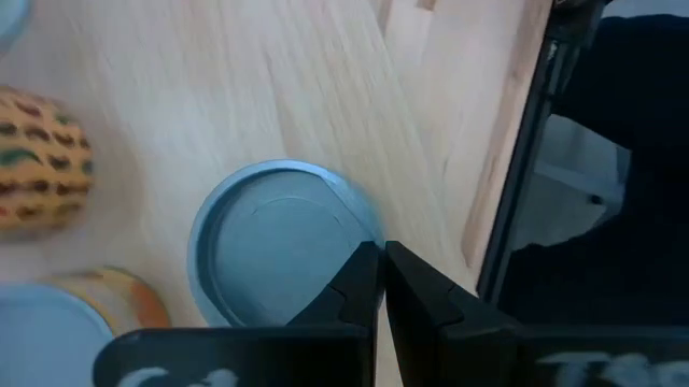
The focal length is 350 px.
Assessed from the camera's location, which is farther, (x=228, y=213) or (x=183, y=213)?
(x=183, y=213)

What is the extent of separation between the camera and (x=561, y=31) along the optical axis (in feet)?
0.96

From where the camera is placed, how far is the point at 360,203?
0.12 m

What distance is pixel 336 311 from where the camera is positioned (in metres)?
0.06

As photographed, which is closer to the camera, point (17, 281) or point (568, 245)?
point (17, 281)

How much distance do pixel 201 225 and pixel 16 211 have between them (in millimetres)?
59

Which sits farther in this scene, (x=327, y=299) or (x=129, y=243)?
(x=129, y=243)

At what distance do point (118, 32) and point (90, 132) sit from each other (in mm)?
43

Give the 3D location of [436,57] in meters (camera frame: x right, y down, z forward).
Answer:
(0.076, -0.120, 0.299)

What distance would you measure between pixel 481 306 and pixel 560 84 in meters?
0.30

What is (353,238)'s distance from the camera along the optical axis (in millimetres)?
120

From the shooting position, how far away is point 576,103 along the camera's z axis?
296 mm

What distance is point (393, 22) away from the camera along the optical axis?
297 mm

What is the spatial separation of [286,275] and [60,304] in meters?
0.07

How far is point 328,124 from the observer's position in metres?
0.15

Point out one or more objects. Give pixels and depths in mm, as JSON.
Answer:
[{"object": "pineapple can", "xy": [39, 161], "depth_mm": 116}, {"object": "orange can", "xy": [102, 306], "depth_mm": 113}]

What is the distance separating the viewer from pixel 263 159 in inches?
5.72

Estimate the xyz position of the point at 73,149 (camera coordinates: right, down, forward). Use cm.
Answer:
(-10.5, -1.8, 13.3)
